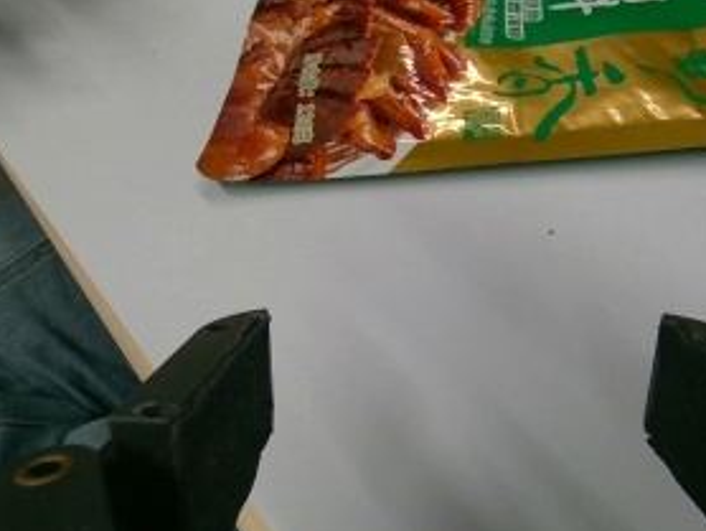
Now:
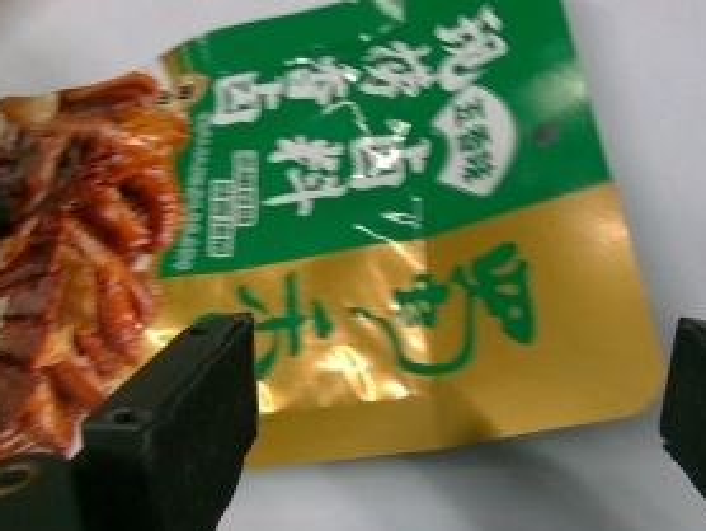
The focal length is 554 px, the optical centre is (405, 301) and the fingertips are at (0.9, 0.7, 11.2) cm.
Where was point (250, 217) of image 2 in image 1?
[537, 15]
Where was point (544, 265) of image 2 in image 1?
out of view
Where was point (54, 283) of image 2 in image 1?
[369, 44]
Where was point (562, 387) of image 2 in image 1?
out of view
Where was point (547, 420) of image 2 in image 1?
out of view
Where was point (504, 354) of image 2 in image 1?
out of view
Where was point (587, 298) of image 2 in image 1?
out of view
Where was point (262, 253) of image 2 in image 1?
[552, 36]
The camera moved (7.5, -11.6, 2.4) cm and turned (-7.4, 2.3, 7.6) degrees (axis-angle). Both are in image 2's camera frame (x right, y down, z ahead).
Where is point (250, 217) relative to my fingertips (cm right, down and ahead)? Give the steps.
Same point in image 1: (537, 15)
Lens distortion: small
Corrected for the turn = (537, 15) rotated by (7.4, -2.3, -7.6) degrees = (477, -95)
Shift in y = -95 - 217 = -312 px
Pixels from centre = -95 - 301 = -396 px
Depth = (focal length × move down - pixels from centre × move ahead) / shift = (554 × (-11.6) - (-396) × 2.4) / (-312) = (-6426.4 - (-950.4)) / (-312) = -5476 / (-312) = 17.6 cm
Right of the camera = (x - centre x) × depth / focal length = (250 - 405) × 17.6 / 554 = -4.9 cm
Down from the camera = (y - centre y) × depth / focal length = (217 - 301) × 17.6 / 554 = -2.7 cm
Offset = (right, down, depth) - fingertips = (-4.9, -2.7, 17.6) - (0.9, 0.7, 11.2) = (-5.8, -3.4, 6.4) cm
If I closed now, would that point be between the fingertips? no
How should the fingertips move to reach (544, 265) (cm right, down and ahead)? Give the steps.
Same point in image 1: out of view, so can't triangulate
Depth by eye ≈ 14.3 cm
Right of the camera = (x - centre x) × depth / focal length = (544 - 405) × 14.3 / 554 = 3.6 cm
Down from the camera = (y - centre y) × depth / focal length = (265 - 301) × 14.3 / 554 = -0.9 cm
Offset = (right, down, depth) - fingertips = (3.6, -0.9, 14.3) - (0.9, 0.7, 11.2) = (2.7, -1.6, 3.1) cm
If I closed now, would that point be between the fingertips? no
